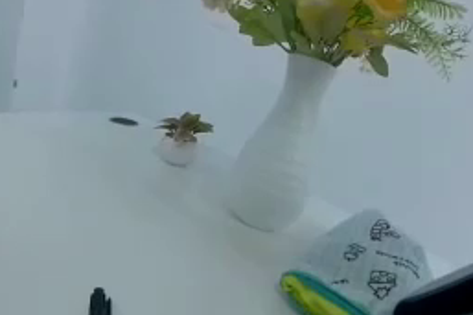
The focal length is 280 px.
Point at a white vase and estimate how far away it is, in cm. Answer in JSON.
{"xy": [267, 183], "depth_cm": 30.3}
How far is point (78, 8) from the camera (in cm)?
77.1
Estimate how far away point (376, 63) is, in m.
0.28
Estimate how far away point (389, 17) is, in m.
0.18
